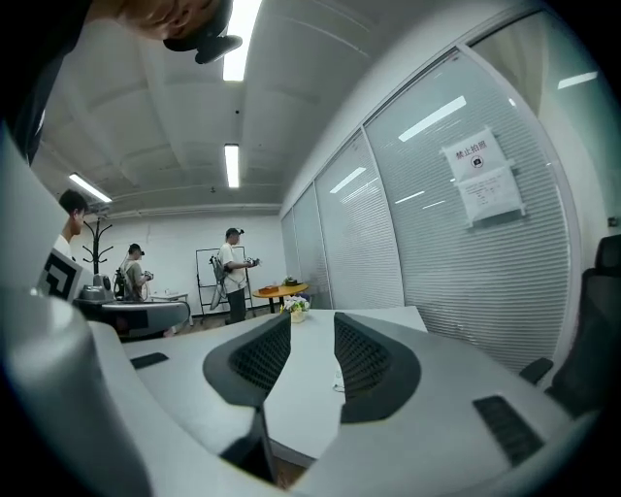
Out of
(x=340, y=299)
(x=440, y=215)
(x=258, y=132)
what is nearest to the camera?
(x=440, y=215)

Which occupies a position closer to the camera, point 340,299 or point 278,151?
point 340,299

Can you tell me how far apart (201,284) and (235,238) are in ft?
8.048

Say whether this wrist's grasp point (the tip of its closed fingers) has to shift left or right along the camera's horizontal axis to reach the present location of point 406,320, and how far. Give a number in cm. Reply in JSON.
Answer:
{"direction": "right", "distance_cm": 59.2}

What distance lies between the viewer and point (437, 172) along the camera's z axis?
0.729 m

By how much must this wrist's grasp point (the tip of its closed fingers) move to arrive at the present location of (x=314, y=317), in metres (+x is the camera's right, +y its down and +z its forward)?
(0.034, 0.524, 0.985)

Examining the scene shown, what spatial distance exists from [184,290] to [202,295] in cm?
56.9

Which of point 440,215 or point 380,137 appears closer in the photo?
point 440,215

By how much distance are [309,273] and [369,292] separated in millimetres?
1608

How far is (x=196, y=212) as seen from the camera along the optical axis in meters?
3.678

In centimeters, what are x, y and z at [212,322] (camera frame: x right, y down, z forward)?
(-254.3, 200.9, 312.1)

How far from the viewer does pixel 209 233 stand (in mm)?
3946

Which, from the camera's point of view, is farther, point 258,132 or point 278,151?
point 278,151

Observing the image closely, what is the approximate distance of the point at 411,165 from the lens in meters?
0.881

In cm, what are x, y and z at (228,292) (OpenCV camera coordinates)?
(-131.4, 75.5, 209.1)

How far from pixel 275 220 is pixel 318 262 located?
2925 millimetres

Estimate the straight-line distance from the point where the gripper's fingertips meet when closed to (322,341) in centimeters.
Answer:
76.9

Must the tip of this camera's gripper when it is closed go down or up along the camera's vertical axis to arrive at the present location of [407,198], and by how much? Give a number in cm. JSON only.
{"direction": "up", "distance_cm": 40.5}

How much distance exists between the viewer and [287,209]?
384.0 cm

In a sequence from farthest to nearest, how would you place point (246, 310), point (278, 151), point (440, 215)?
1. point (246, 310)
2. point (278, 151)
3. point (440, 215)

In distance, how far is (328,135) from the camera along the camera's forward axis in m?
1.803

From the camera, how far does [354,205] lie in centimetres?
152.4

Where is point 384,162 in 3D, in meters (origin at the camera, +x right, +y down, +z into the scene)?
(0.631, -0.711, 1.091)

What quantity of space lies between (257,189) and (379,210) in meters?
4.281

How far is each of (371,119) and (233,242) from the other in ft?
8.471

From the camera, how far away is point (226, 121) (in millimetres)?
2124

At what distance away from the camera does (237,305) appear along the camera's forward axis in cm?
212.4
